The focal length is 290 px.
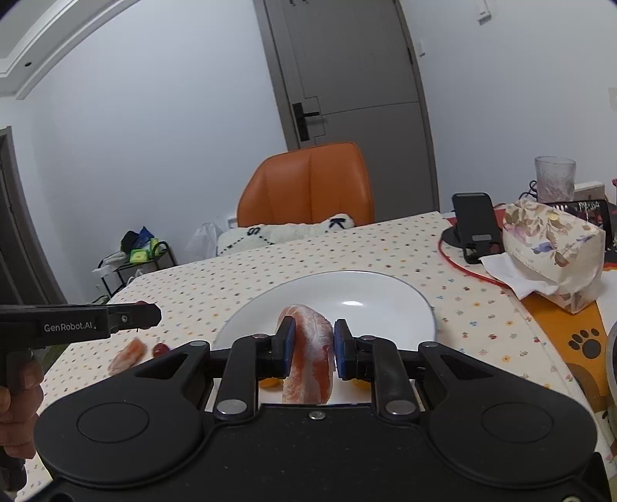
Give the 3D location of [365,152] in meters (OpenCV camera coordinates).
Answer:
(0.291, -0.619, 1.650)

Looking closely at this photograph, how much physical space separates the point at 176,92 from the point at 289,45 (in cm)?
77.3

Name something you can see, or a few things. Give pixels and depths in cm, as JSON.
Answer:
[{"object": "pink peeled pomelo segment", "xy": [311, 348], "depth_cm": 12.5}]

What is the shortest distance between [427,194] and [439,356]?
185.2cm

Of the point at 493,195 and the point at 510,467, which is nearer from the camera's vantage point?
the point at 510,467

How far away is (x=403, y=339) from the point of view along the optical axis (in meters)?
0.244

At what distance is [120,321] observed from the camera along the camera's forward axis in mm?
151

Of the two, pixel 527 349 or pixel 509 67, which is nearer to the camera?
pixel 527 349

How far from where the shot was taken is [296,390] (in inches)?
4.60

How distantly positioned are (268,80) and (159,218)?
1.193 m

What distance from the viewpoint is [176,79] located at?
1443 millimetres

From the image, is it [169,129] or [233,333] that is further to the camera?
[169,129]

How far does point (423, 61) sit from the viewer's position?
1.307 meters

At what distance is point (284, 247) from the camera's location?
56.2cm

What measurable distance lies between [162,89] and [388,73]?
143.7 centimetres

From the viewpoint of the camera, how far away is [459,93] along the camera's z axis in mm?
1074

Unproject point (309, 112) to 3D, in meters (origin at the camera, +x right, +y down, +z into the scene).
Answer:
(-0.043, -0.840, 1.555)

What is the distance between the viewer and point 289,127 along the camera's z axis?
5.215ft
